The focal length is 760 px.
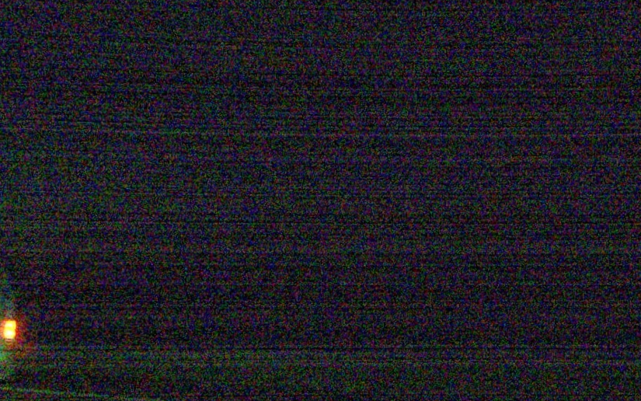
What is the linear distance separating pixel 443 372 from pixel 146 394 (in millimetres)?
5825

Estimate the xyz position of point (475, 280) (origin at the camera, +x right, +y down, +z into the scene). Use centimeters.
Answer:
(835, 407, 4050)

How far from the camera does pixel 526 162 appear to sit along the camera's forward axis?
41.5 meters

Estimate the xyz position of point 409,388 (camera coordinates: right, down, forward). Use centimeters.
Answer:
(176, 354, 1475)

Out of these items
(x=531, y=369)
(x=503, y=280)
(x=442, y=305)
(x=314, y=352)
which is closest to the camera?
(x=531, y=369)

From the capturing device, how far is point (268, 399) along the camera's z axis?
14.0 metres

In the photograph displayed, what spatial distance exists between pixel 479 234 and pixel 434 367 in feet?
92.0

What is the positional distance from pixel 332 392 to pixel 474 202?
27.8 meters

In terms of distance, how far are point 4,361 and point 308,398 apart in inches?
210

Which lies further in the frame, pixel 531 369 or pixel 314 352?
pixel 314 352

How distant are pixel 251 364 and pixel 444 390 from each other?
5374mm

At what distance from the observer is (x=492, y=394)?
13506 mm

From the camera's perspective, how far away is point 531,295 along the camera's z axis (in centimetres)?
4080

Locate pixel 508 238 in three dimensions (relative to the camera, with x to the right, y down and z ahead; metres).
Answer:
(9.94, 1.83, 39.51)

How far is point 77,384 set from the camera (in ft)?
58.7

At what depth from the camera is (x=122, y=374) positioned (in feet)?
68.4

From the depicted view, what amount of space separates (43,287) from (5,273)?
2.33 ft

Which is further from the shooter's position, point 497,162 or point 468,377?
point 497,162

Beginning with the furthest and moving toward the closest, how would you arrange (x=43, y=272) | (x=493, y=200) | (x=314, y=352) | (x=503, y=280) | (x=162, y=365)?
(x=493, y=200), (x=503, y=280), (x=162, y=365), (x=314, y=352), (x=43, y=272)

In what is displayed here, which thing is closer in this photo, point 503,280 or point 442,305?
point 503,280

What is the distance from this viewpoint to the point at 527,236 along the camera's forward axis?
41.0m

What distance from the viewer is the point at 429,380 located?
1468cm

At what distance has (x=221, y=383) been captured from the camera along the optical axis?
1743 centimetres
